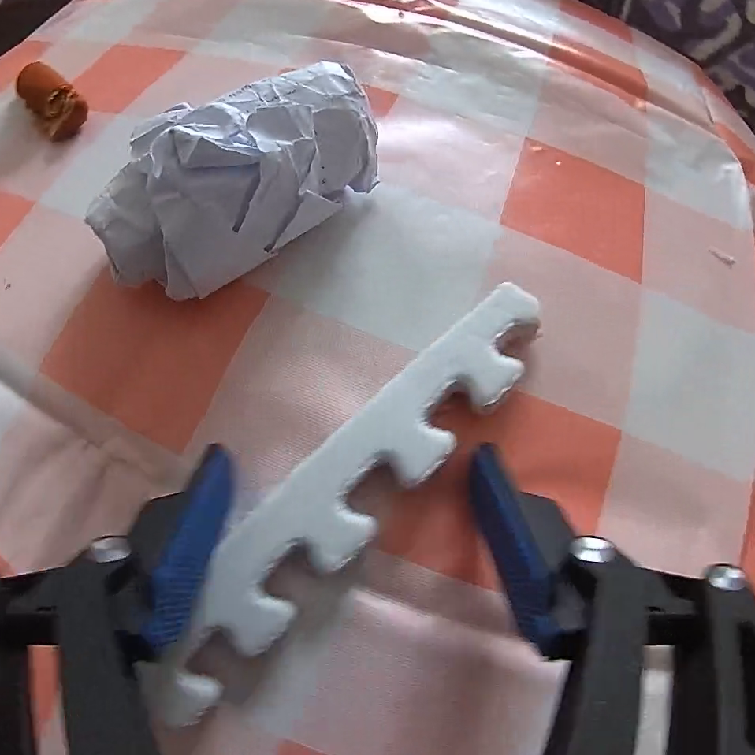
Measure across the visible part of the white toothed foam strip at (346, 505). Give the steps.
Actual span ≈ 2.4 cm
Edges: (300, 462), (375, 533)
Span in pixels = √((375 − 300)² + (533 − 462)²) = 103 px
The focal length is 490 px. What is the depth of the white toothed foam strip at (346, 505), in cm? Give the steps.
Distance from the camera = focal length × actual span ÷ span in pixels = 490 × 2.4 ÷ 103 = 11.4 cm
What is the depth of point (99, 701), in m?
0.043
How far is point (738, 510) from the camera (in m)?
0.113
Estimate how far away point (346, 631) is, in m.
0.102
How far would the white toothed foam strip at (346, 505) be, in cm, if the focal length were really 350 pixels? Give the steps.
Distance from the camera = focal length × actual span ÷ span in pixels = 350 × 2.4 ÷ 103 = 8.2 cm
